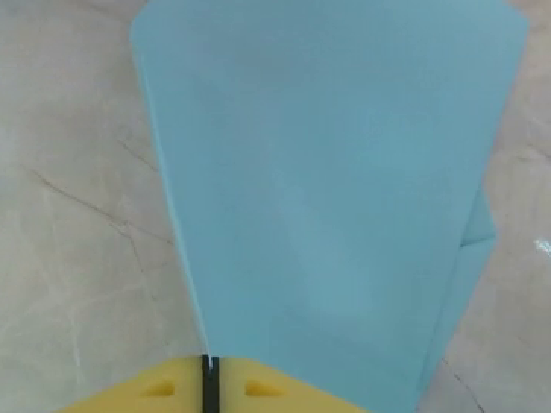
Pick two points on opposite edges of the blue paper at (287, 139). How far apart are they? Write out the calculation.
True span ~ 8.7 cm
Edge pixels: (142, 86), (490, 215)
Span in pixels = sqrt((490 - 142)**2 + (215 - 86)**2) = 371 px
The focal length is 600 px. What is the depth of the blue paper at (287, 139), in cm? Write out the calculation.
Distance from the camera = focal length * true span / span in pixels = 600 * 8.7 / 371 = 14.1 cm
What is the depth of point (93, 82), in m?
0.15
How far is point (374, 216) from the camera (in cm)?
13.5
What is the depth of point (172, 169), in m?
0.14
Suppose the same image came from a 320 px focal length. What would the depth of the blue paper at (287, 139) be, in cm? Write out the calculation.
Distance from the camera = focal length * true span / span in pixels = 320 * 8.7 / 371 = 7.5 cm
